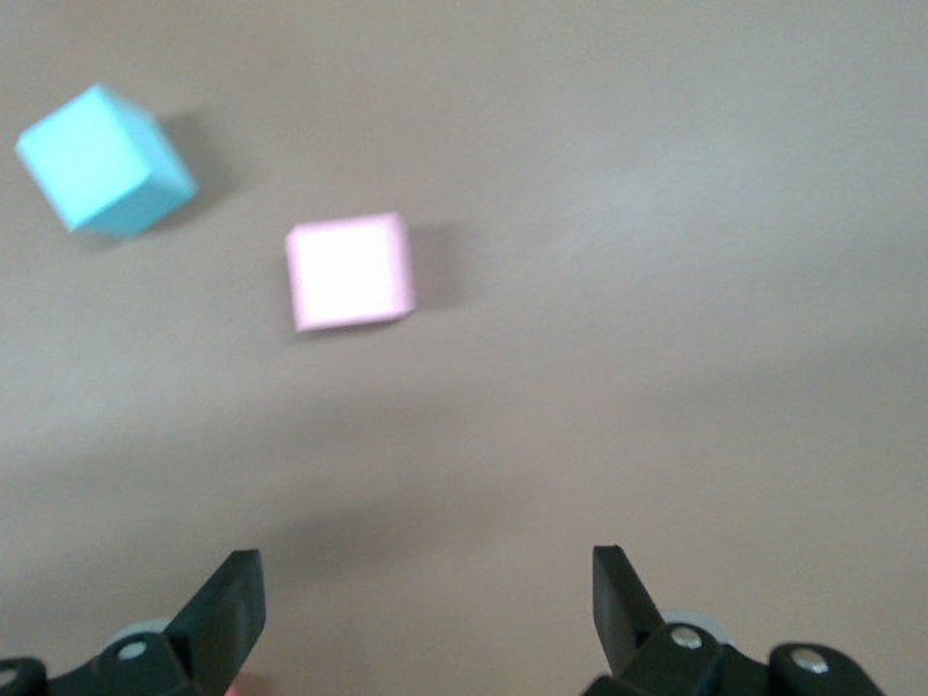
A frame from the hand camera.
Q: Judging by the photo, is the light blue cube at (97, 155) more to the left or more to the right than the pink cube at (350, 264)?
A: Left
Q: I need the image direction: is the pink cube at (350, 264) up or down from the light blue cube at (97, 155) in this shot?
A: Down
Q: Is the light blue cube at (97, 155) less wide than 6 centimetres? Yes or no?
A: No
